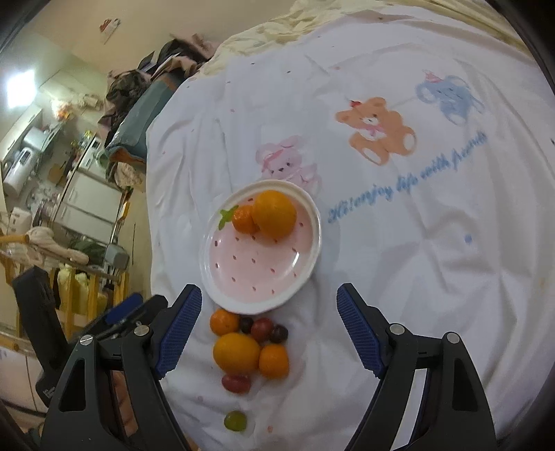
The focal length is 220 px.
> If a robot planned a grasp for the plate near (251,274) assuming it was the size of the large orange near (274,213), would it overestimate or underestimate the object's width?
Underestimate
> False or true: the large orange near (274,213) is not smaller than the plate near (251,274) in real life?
False
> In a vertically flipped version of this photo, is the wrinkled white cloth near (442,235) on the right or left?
Right
